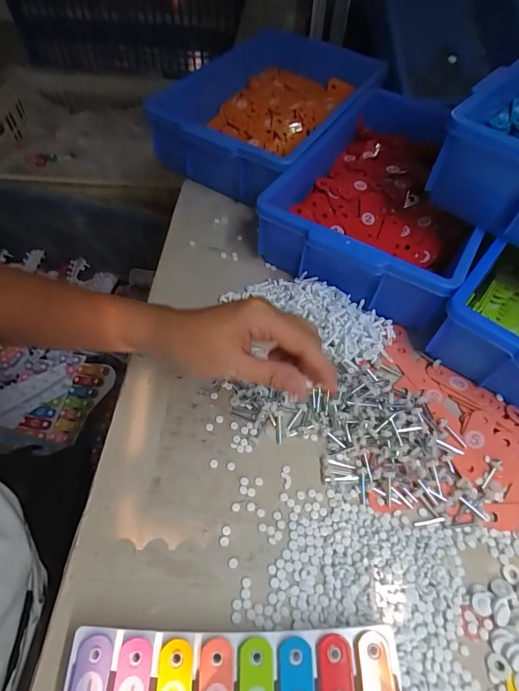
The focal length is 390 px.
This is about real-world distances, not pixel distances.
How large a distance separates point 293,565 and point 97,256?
94.6cm

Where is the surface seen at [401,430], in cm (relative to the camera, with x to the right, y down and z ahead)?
(14.2, 8.5, 39.1)

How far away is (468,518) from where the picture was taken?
1.183 feet

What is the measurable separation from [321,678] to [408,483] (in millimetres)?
170

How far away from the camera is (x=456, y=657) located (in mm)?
307

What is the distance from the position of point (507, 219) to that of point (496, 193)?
0.031 m

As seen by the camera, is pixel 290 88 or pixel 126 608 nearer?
pixel 126 608

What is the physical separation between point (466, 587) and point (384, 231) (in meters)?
0.400

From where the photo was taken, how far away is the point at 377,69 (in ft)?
2.251

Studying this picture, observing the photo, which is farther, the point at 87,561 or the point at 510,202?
the point at 510,202

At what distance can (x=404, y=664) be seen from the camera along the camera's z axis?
0.986ft

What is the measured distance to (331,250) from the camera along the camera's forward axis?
43.3 cm

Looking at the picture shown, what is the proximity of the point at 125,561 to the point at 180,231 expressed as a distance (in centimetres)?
39.5

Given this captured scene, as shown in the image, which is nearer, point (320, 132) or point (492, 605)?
point (492, 605)

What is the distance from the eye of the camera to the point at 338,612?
316 mm

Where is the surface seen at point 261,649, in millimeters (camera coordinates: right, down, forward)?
(1, 212, 273)

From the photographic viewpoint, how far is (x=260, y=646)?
0.274 metres

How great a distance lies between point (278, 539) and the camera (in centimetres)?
34.5

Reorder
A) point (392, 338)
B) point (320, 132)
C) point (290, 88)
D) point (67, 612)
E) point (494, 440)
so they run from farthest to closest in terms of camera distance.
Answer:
point (290, 88) → point (320, 132) → point (392, 338) → point (494, 440) → point (67, 612)

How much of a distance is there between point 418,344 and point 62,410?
777 mm

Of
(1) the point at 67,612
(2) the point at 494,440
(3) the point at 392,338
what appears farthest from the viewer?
(3) the point at 392,338

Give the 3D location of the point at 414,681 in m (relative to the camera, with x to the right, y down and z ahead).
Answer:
(0.116, 0.252, 0.294)

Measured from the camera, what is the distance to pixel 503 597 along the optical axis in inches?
12.74
